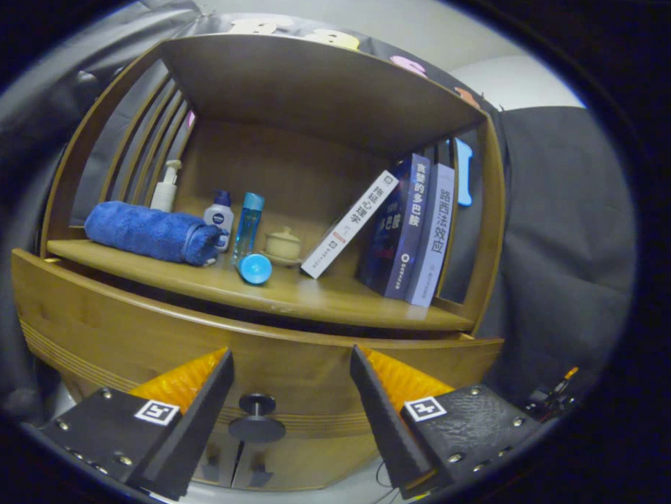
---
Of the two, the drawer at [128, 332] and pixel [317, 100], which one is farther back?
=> pixel [317, 100]
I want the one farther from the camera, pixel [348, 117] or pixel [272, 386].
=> pixel [348, 117]
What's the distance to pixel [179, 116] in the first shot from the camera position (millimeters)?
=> 347
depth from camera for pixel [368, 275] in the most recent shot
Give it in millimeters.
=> 443
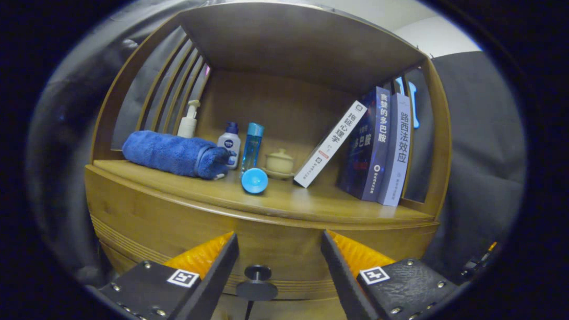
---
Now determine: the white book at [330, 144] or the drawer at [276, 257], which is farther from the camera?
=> white book
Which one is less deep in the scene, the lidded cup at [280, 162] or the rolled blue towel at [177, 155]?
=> rolled blue towel
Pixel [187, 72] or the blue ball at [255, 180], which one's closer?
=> blue ball at [255, 180]
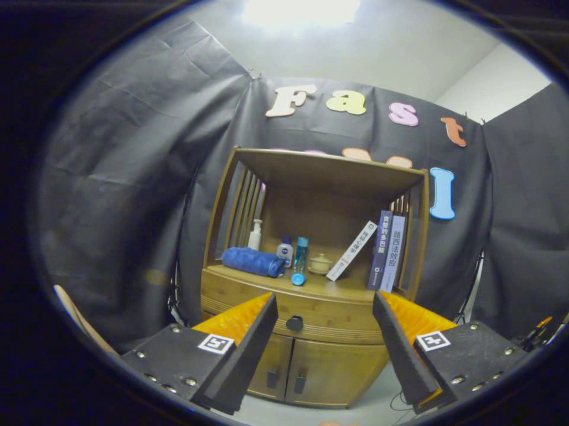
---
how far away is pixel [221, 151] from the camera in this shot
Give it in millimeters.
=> 974
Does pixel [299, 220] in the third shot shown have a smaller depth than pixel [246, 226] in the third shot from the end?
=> Nope.
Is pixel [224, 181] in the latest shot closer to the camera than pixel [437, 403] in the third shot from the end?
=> Nope.
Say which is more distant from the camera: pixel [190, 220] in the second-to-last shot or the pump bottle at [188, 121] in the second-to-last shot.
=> pump bottle at [188, 121] in the second-to-last shot
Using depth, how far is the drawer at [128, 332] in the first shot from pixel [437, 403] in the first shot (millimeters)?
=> 191
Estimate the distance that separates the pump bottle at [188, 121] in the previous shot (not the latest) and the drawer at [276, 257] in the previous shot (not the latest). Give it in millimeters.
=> 414
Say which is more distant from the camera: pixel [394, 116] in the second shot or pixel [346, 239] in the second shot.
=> pixel [394, 116] in the second shot
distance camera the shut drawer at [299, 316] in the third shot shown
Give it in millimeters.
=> 379
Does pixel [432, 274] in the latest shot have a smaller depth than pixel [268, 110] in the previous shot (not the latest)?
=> Nope.
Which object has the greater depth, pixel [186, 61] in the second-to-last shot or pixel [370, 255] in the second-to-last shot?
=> pixel [186, 61] in the second-to-last shot
